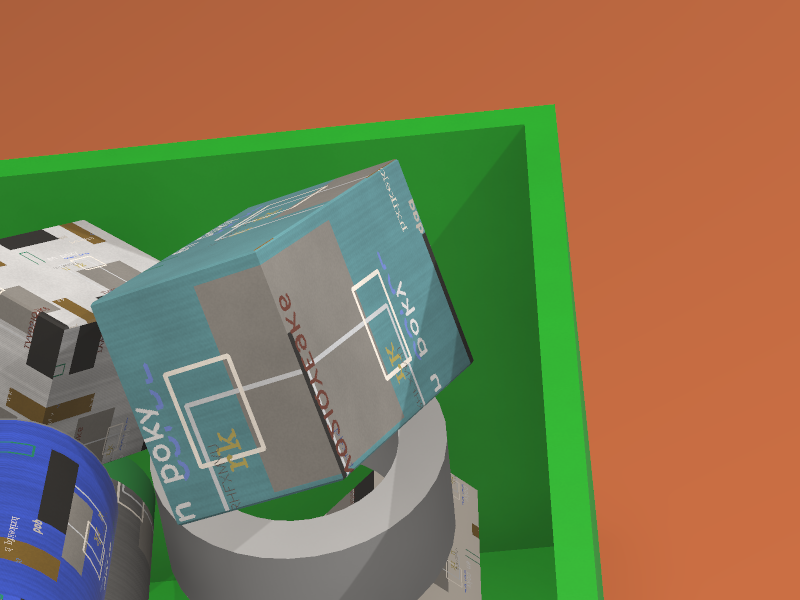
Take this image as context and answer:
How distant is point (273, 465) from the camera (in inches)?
36.18

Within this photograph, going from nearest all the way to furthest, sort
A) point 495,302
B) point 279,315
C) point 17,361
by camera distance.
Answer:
point 279,315
point 17,361
point 495,302

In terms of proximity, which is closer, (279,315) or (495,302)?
(279,315)

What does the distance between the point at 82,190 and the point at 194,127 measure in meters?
0.43

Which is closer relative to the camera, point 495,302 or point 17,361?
point 17,361

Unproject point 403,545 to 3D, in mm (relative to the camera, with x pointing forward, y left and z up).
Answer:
(1011, -1, -90)

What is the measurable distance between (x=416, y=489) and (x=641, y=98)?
1.685 feet

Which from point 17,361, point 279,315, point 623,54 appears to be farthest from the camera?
point 623,54

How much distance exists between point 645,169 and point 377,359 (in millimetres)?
490

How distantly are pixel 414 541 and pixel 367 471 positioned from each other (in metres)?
0.15

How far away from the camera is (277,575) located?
1.00 metres

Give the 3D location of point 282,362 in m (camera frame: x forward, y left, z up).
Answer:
(0.907, 0.039, -0.021)

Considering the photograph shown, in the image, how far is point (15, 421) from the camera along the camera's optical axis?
96.1 centimetres

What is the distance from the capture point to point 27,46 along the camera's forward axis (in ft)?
5.25

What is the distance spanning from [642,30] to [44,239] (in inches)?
22.38

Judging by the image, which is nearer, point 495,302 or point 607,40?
point 495,302

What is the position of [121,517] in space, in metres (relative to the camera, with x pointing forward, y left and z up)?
(1.037, 0.105, -0.082)

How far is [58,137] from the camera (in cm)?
151.5

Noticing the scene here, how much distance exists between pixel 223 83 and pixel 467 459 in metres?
0.44

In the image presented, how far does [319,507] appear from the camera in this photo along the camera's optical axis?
1.18 metres

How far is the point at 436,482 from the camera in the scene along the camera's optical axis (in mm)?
1015

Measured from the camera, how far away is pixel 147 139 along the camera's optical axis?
150.3 centimetres

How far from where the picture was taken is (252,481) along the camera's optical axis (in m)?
0.92
